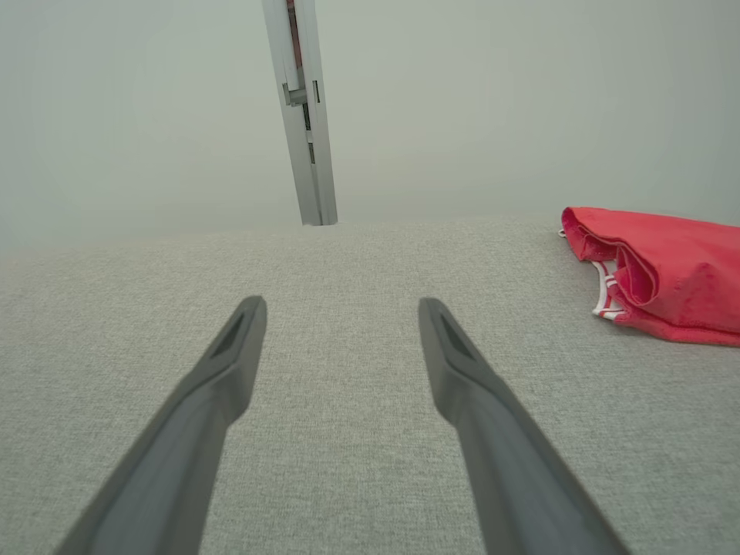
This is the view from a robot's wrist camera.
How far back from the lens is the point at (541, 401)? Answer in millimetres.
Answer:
227 millimetres.
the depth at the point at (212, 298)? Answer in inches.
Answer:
12.6 inches.
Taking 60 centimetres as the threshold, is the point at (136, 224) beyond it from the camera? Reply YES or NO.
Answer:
YES.
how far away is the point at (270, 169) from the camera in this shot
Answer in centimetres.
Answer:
71.6 centimetres.
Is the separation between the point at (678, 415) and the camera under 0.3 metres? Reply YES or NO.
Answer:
YES.
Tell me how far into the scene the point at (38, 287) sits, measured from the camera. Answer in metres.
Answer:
0.364 metres.
